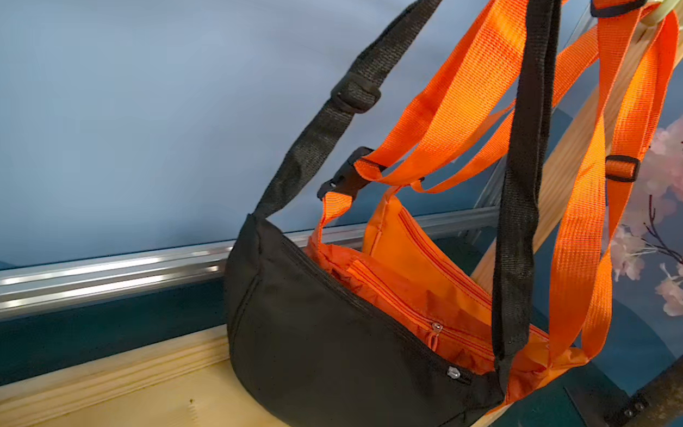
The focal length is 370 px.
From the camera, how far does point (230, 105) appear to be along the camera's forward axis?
1.331ft

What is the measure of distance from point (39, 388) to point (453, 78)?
1.314 ft

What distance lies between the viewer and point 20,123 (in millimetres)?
324

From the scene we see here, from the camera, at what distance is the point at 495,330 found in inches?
10.83

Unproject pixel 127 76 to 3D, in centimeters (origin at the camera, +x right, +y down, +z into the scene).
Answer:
(-18.5, -11.0, 34.3)

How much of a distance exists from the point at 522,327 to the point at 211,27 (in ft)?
1.187

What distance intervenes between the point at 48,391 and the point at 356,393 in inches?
10.35

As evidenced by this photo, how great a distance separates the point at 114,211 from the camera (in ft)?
1.333

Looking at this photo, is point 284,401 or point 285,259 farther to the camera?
point 284,401

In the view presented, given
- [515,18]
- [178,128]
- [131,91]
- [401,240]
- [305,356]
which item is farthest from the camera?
[401,240]

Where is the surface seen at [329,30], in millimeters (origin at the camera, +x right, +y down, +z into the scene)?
(-11, -186, 417)

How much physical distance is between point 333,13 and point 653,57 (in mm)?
300

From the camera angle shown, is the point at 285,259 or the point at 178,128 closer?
the point at 285,259

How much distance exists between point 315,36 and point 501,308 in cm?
32.2

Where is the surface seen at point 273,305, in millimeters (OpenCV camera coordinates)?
(-53, 70, 292)

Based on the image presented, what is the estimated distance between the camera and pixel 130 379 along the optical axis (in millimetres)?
359

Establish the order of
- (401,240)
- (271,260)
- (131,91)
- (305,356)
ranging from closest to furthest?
(271,260) → (305,356) → (131,91) → (401,240)

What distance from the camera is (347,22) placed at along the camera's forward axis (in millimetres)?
423

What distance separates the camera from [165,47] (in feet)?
1.131

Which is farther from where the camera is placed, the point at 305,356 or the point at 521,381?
the point at 521,381

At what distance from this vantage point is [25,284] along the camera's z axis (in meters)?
0.366

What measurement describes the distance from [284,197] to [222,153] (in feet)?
0.676

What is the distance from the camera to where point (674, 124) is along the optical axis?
1.335ft
